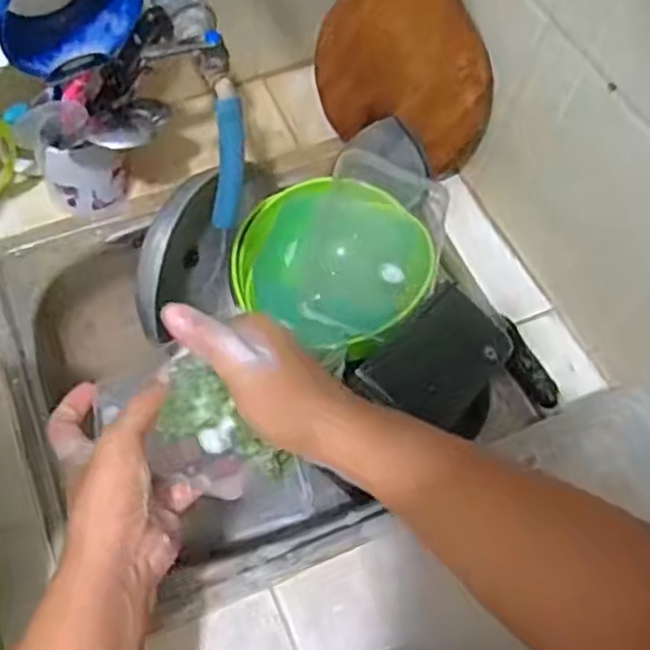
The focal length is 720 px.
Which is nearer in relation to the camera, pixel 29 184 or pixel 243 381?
pixel 243 381

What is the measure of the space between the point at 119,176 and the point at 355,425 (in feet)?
1.388

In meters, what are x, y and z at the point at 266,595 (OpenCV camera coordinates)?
(-0.046, 0.208, 0.564)

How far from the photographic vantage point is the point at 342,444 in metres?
0.383

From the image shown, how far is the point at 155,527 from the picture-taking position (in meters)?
0.409

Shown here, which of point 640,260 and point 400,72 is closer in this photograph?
point 640,260

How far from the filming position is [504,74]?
626 mm

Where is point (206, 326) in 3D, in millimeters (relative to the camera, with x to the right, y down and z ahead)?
(-63, 1, 379)

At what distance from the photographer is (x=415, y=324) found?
534 millimetres

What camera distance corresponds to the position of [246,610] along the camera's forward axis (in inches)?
21.85

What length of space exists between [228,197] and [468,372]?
0.222 metres

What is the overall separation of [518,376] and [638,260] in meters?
0.150

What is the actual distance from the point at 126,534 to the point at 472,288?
16.99 inches

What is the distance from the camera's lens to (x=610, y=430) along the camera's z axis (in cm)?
64.2

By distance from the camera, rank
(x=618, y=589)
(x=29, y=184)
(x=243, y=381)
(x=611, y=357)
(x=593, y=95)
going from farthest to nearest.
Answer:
(x=29, y=184) → (x=611, y=357) → (x=593, y=95) → (x=243, y=381) → (x=618, y=589)

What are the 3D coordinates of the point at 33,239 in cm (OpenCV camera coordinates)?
(-28.3, -8.4, 68.7)

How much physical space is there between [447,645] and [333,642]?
0.086 m

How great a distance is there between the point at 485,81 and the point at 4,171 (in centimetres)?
45.1

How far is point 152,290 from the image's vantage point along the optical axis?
24.00 inches

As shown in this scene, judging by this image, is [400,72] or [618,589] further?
[400,72]

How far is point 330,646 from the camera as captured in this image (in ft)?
1.827

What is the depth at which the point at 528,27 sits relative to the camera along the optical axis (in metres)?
0.575

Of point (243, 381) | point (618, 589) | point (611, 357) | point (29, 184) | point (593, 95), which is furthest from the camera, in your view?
point (29, 184)
